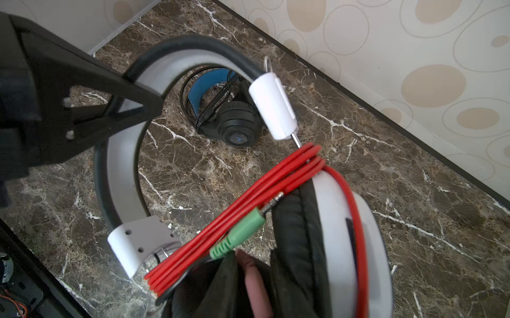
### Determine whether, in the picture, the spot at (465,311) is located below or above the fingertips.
below

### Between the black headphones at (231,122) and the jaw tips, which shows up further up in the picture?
the black headphones at (231,122)

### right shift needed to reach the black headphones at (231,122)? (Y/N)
N

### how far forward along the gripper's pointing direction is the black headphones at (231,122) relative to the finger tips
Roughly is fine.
approx. 27cm

